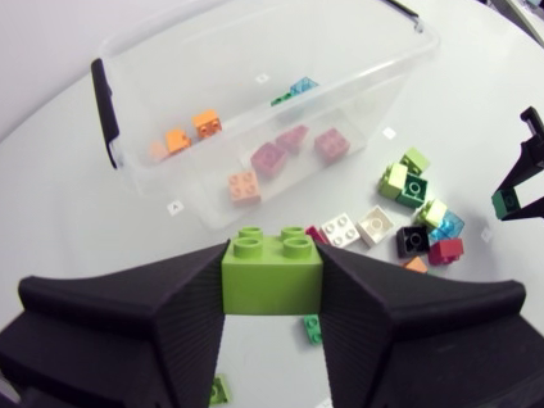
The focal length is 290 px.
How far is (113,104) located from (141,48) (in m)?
0.110

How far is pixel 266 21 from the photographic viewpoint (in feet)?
0.976

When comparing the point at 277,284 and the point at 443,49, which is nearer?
the point at 277,284

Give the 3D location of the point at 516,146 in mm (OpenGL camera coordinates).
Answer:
(409, 81, -352)

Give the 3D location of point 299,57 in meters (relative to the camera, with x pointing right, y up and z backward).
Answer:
(0.039, 0.205, -0.370)

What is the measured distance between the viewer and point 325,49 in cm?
34.4

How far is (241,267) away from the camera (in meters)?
0.092

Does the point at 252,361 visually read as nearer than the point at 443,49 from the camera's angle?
Yes

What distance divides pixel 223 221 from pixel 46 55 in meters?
0.468

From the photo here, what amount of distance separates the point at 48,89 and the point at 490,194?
0.790 m

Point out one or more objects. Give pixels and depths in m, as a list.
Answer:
- lime brick [272, 268]: 0.092 m

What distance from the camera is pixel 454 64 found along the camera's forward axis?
427 millimetres

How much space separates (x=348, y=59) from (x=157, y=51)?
0.746 feet

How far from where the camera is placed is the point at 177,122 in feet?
1.104

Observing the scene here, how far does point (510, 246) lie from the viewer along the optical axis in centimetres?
29.3

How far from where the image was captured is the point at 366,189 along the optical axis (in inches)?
13.22

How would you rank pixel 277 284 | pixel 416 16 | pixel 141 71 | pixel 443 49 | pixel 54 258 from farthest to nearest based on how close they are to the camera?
pixel 443 49 → pixel 54 258 → pixel 141 71 → pixel 416 16 → pixel 277 284

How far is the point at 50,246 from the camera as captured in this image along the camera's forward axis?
1.037 ft
